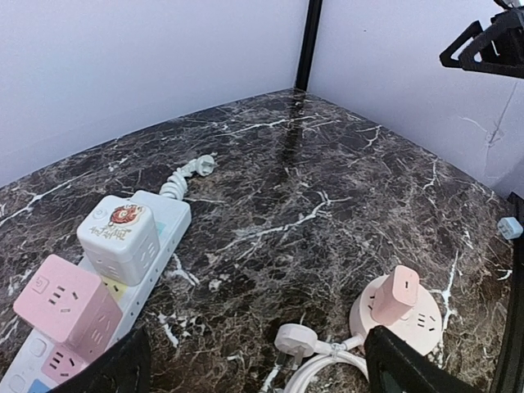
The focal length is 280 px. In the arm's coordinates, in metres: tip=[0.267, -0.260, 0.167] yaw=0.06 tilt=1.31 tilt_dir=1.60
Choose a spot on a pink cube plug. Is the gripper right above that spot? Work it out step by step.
Pink cube plug: at (65, 314)
Going straight down, the gripper lands: below the image
Error right in the image ≈ -0.126 m
Error up in the image ≈ 0.028 m
Image right, in the arm's axes = (cos(yaw), sin(yaw)) = (cos(0.06), sin(0.06)) = (0.998, 0.060)
Image up, in the arm's axes = (-sin(yaw), cos(yaw)) = (-0.060, 0.998)
Move = error right × image right + error up × image up = -0.126 × (0.998, 0.060) + 0.028 × (-0.060, 0.998) = (-0.127, 0.020) m
New position = tip + move = (0.267, -0.260) + (-0.127, 0.020) = (0.140, -0.240) m
Length of the move = √((-0.127)² + 0.020²) = 0.129 m
Lined up (within 0.02 m)? 0.129 ≥ 0.02, so no
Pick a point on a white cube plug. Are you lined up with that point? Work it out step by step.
White cube plug: at (121, 237)
Going straight down, the gripper lands: below the image
Error right in the image ≈ -0.104 m
Error up in the image ≈ 0.103 m
Image right, in the arm's axes = (cos(yaw), sin(yaw)) = (cos(0.06), sin(0.06)) = (0.998, 0.060)
Image up, in the arm's axes = (-sin(yaw), cos(yaw)) = (-0.060, 0.998)
Move = error right × image right + error up × image up = -0.104 × (0.998, 0.060) + 0.103 × (-0.060, 0.998) = (-0.110, 0.097) m
New position = tip + move = (0.267, -0.260) + (-0.110, 0.097) = (0.157, -0.163) m
Length of the move = √((-0.110)² + 0.097²) = 0.147 m
Lined up (within 0.02 m)? 0.147 ≥ 0.02, so no
